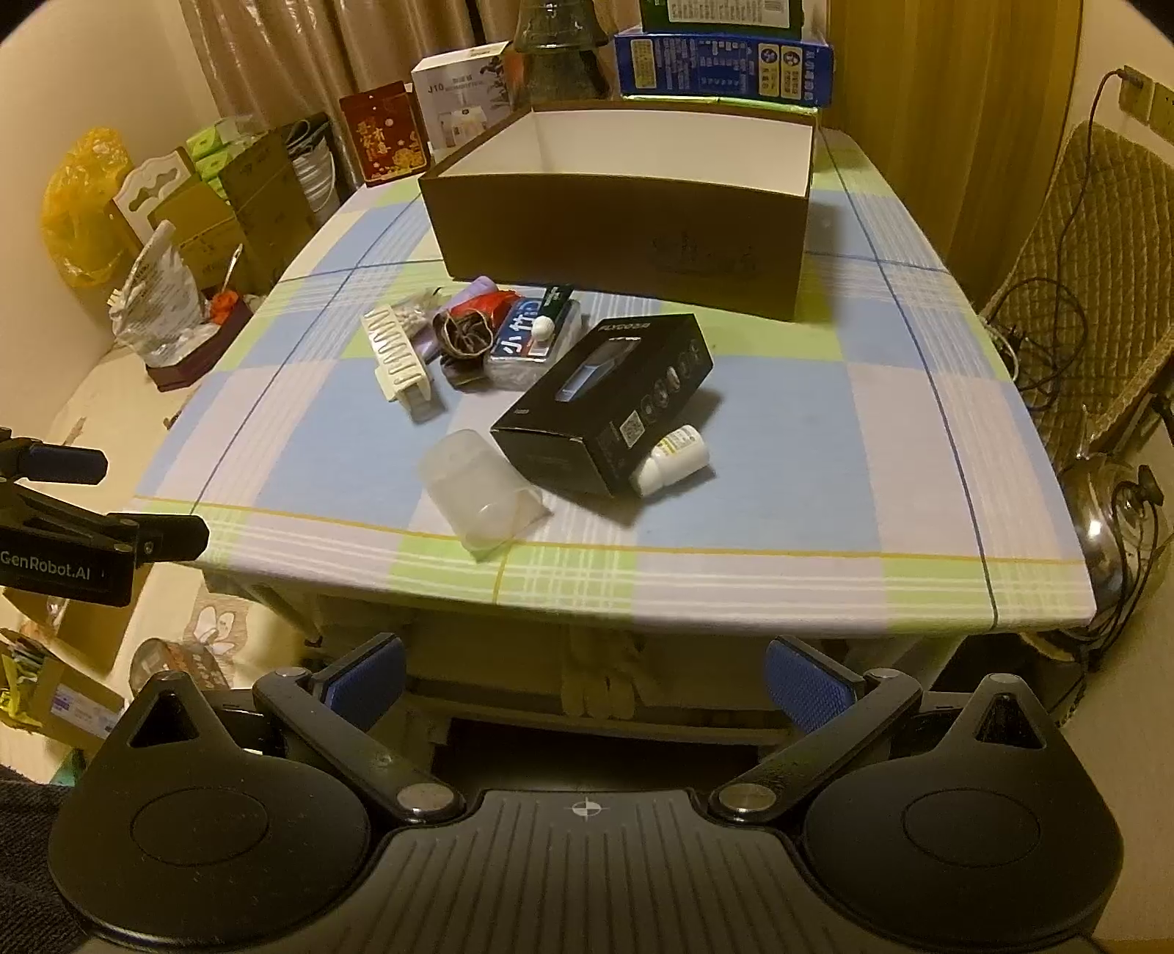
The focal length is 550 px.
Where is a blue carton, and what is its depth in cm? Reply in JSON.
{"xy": [764, 67], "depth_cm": 49.1}
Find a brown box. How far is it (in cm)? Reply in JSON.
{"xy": [674, 200], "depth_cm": 36.2}
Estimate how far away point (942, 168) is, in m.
0.690
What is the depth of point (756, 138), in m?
0.479
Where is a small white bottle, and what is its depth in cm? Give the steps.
Position in the image: (679, 455)
Edge pixels: (631, 481), (703, 441)
Span in pixels = √((703 - 631)² + (481 - 441)²) = 82 px
Real span ≈ 5.0 cm
Depth = focal length × real span / span in pixels = 550 × 5.0 / 82 = 33.5 cm
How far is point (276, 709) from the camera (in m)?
0.073
